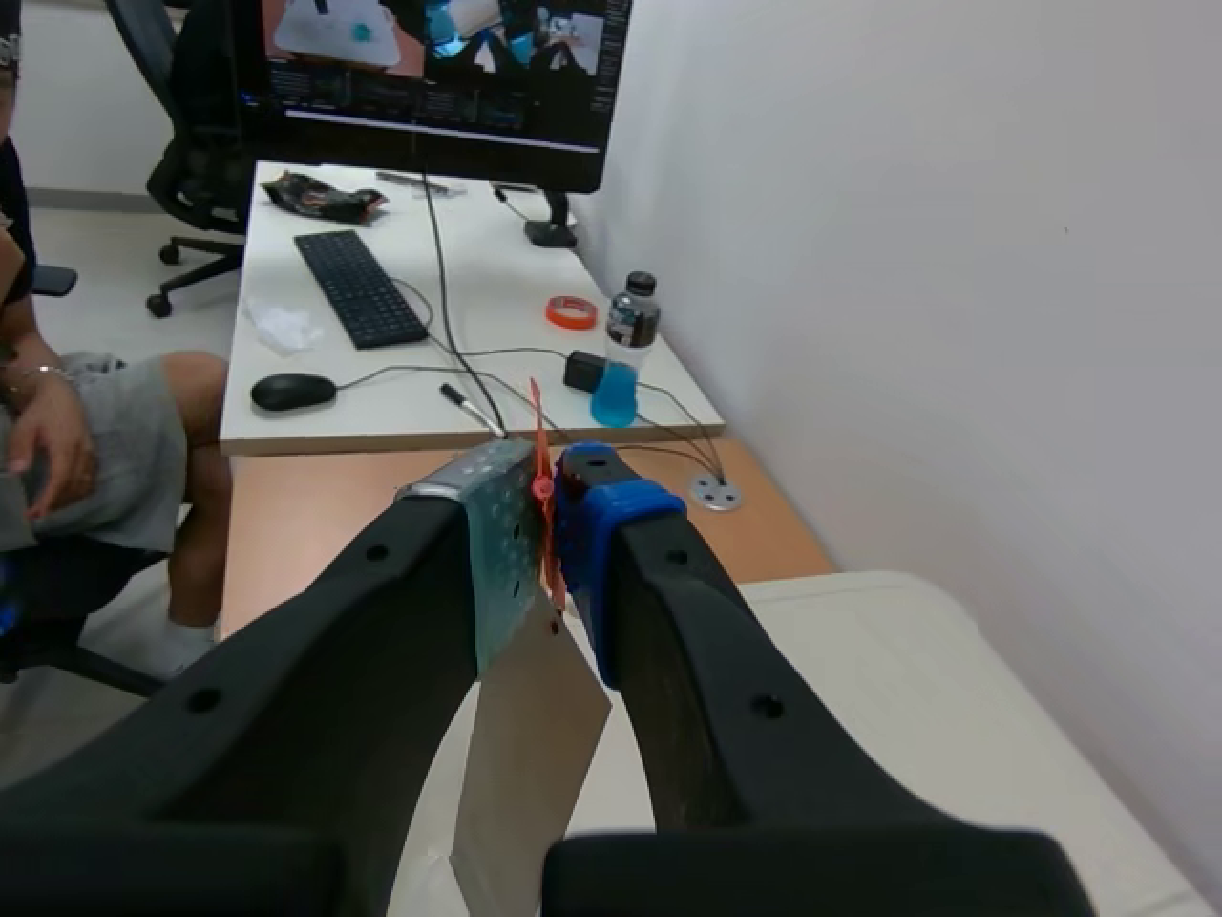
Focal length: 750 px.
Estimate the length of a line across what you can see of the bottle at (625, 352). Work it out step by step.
True size ~ 22.8 cm
Endpoints: (607, 425), (645, 273)
Apparent size = sqrt((645 - 607)**2 + (425 - 273)**2) = 157 px
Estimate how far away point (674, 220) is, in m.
1.28
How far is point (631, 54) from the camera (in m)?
1.40
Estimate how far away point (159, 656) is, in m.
1.36
